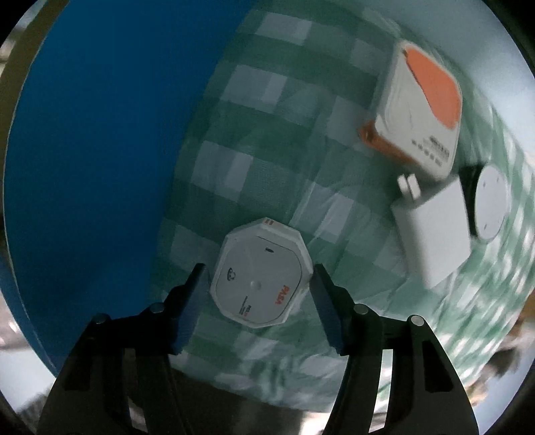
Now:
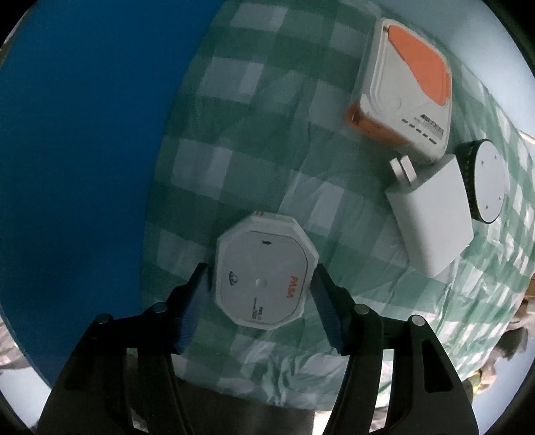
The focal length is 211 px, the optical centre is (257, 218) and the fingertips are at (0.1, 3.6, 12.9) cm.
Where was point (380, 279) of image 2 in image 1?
[380, 286]
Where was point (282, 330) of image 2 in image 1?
[284, 329]
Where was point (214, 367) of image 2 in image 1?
[214, 362]
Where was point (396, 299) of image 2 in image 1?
[394, 307]
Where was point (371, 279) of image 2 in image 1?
[372, 286]
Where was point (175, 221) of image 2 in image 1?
[193, 219]
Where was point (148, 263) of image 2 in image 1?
[161, 259]
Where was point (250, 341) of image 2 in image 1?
[253, 338]
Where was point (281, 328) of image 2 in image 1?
[283, 328]
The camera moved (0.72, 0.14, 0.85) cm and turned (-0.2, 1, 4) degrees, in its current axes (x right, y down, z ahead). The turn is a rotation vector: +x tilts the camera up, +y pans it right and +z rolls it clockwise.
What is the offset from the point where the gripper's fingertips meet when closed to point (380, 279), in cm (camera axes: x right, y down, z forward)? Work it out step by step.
Same point in image 1: (380, 286)
Lens distortion: too large to triangulate
Estimated depth ≈ 13.5 cm
Right of the camera ≈ 9.3 cm
Down from the camera ≈ 4.6 cm
Offset = (right, down, depth) − fingertips = (9.3, 4.6, 13.5) − (0.1, 3.6, 12.9) = (9.2, 1.0, 0.6) cm
If I closed now, would that point be between the fingertips? no
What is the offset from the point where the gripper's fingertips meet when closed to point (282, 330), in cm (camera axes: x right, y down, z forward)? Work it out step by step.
Same point in image 1: (284, 329)
Lens distortion: too large to triangulate
Estimated depth ≈ 15.3 cm
Right of the camera ≈ 2.0 cm
Down from the camera ≈ 9.1 cm
Offset = (right, down, depth) − fingertips = (2.0, 9.1, 15.3) − (0.1, 3.6, 12.9) = (1.9, 5.5, 2.4) cm
If I closed now, would that point be between the fingertips? no
